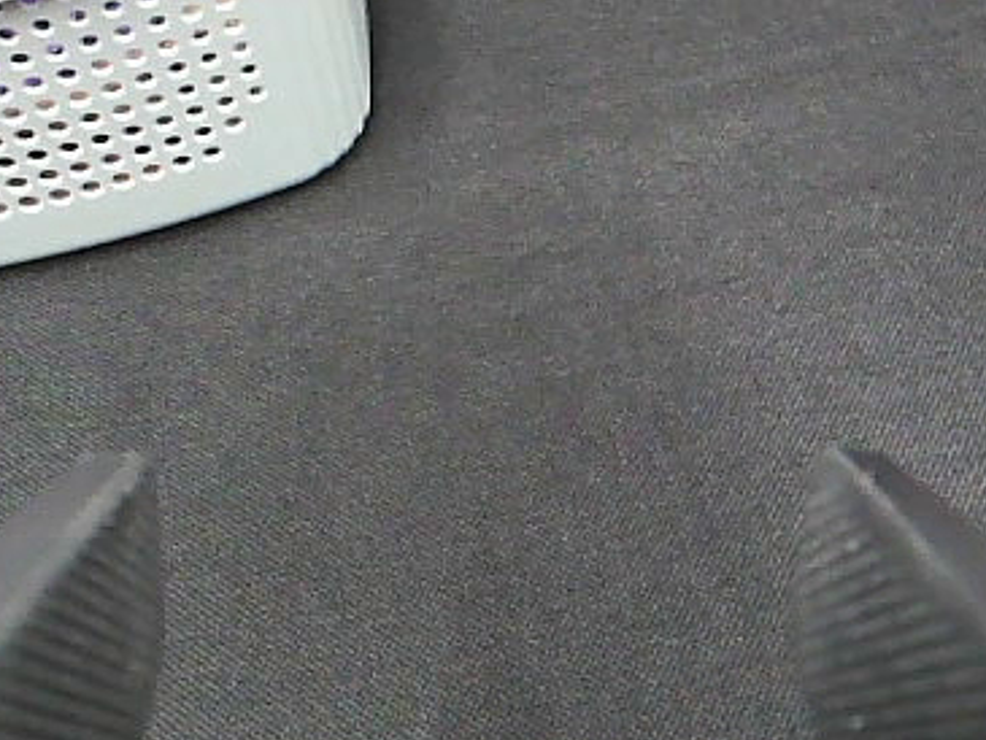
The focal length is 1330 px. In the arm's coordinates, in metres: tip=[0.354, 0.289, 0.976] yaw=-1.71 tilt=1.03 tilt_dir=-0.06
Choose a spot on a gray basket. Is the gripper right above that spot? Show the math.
Gray basket: pixel (22, 95)
Where the gripper would land: below the picture
Gap right in the picture ≈ -0.154 m
Gap up in the picture ≈ 0.222 m
Picture right, in the arm's axes = (cos(yaw), sin(yaw)) = (cos(-1.71), sin(-1.71)) = (-0.139, -0.990)
Picture up, in the arm's axes = (-sin(yaw), cos(yaw)) = (0.990, -0.139)
Move = gap right × picture right + gap up × picture up = -0.154 × (-0.139, -0.990) + 0.222 × (0.990, -0.139) = (0.241, 0.122) m
Target = tip + move = (0.354, 0.289) + (0.241, 0.122) = (0.595, 0.411) m
Distance to move = √(0.241² + 0.122²) = 0.270 m
Lined up (within 0.02 m)? 0.270 ≥ 0.02, so no
